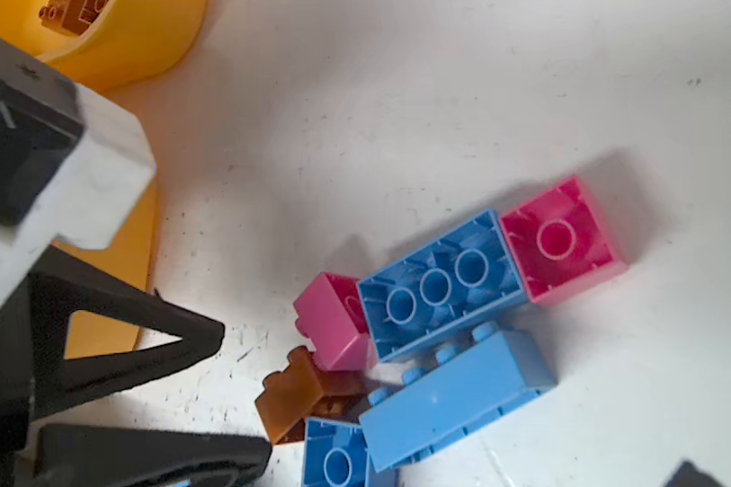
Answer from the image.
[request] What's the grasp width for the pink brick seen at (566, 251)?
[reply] 1.3 inches.
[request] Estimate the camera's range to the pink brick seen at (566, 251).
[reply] 8.2 inches.
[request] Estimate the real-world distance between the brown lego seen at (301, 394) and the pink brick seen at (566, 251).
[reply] 4.5 inches.
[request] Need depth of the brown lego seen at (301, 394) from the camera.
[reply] 9.4 inches.
